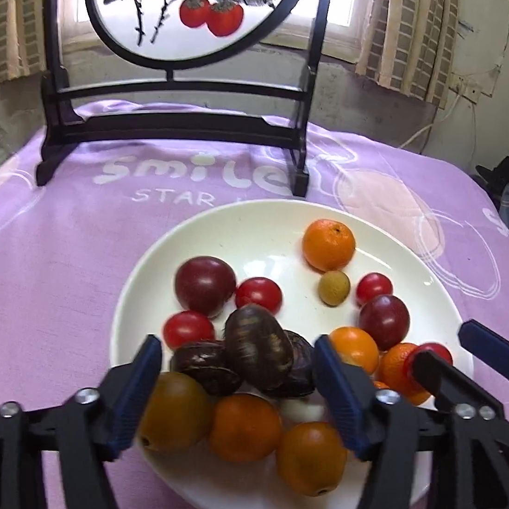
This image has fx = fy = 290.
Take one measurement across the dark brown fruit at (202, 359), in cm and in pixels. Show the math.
Actual size: about 3.6 cm
Opposite edges: (181, 346), (241, 384)
Apparent size = sqrt((241 - 181)^2 + (384 - 346)^2) = 71 px
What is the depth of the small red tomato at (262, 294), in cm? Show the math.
Actual size: about 3.0 cm
Opposite edges: (236, 289), (282, 298)
Apparent size = sqrt((282 - 236)^2 + (298 - 289)^2) = 47 px
Depth = focal length * actual size / apparent size = 290 * 3.0 / 47 = 18.5 cm
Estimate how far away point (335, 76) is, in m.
0.750
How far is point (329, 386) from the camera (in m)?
0.092
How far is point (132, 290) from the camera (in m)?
0.171
